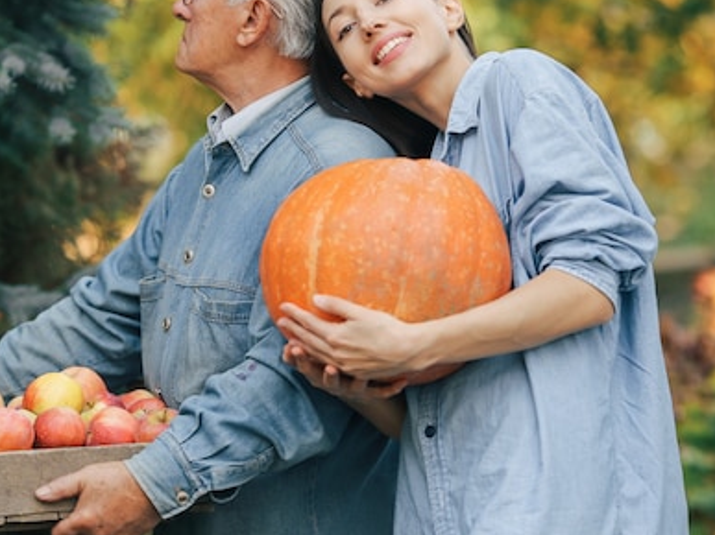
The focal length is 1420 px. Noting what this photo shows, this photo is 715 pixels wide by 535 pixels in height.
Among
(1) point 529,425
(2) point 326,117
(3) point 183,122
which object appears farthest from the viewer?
(3) point 183,122

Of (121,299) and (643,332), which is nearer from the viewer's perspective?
(643,332)

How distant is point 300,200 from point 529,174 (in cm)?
40

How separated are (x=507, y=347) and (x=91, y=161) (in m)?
2.70

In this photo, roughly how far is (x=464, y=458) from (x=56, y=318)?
3.66 feet

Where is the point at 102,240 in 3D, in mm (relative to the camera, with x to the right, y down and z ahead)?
(-835, -88, 4611)

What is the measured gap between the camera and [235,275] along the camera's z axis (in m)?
2.74

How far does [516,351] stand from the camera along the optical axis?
2368 mm

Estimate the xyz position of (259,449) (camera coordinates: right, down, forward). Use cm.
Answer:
(-18, 33, 255)

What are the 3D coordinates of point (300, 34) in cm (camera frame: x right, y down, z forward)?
(-12, -47, 285)

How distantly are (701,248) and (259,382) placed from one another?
13515mm

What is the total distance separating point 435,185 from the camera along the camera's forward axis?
7.83 ft

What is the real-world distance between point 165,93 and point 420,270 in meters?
6.99

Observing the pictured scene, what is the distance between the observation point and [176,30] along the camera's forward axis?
8.55 metres

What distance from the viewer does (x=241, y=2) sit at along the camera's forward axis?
2829mm

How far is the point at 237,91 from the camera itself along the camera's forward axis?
2902mm

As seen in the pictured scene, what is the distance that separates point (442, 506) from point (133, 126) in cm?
213

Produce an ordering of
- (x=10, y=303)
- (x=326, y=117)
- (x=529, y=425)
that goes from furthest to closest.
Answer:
(x=10, y=303) → (x=326, y=117) → (x=529, y=425)

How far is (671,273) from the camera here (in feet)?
50.3

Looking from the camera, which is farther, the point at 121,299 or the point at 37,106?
the point at 37,106

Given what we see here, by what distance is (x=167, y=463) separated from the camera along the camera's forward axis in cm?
247

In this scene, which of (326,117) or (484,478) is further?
(326,117)

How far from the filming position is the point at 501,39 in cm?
939
